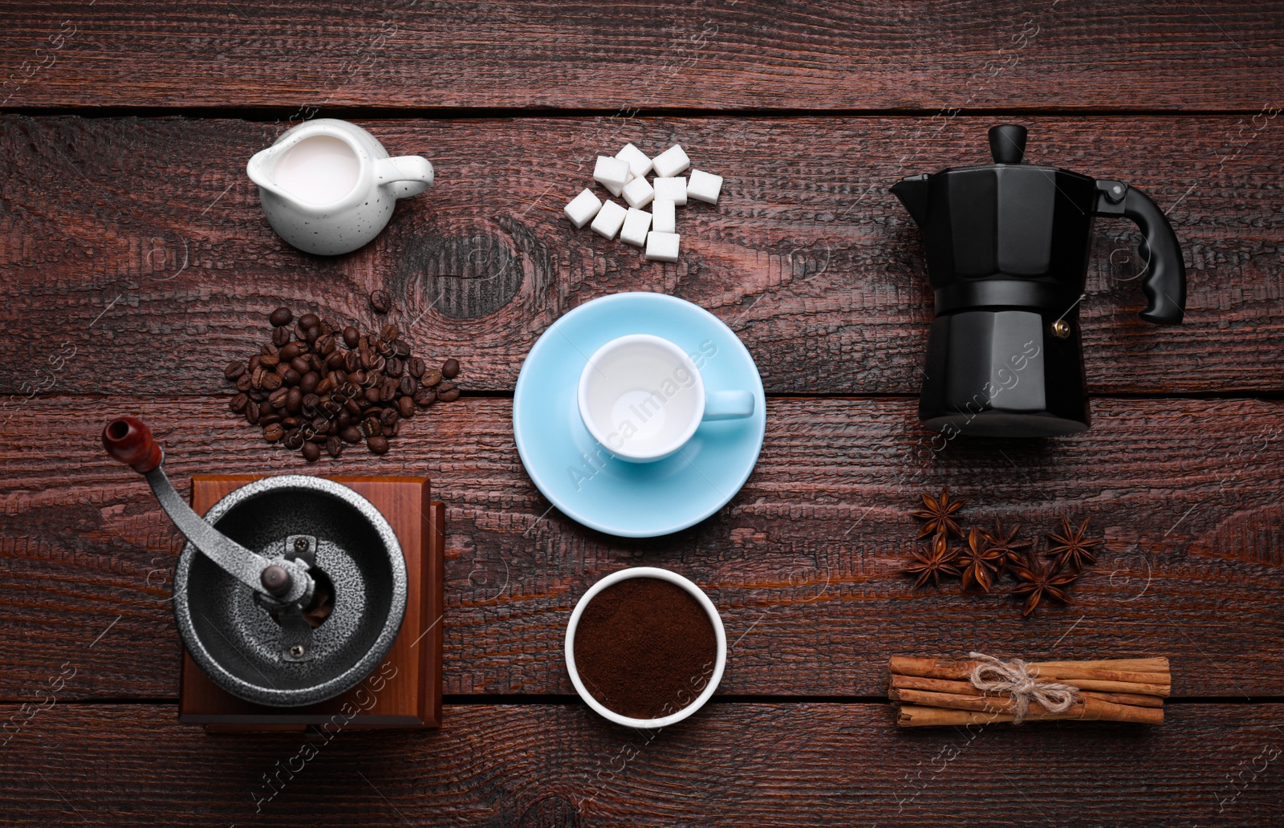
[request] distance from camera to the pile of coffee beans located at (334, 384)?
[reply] 60.9 cm
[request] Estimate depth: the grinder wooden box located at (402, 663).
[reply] 54.6 cm
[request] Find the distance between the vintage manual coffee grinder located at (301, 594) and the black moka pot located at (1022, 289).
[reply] 37.9 cm
